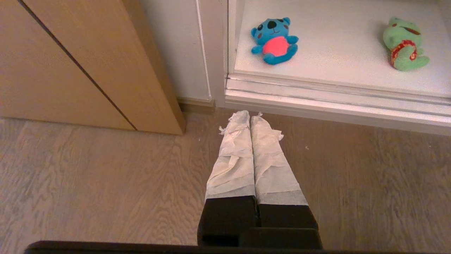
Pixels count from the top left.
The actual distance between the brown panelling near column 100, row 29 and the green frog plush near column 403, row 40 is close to 87.7 centimetres.
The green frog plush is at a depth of 74.2 centimetres.
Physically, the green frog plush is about 18.7 centimetres in length.
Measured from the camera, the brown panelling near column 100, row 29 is 36.7 centimetres away.
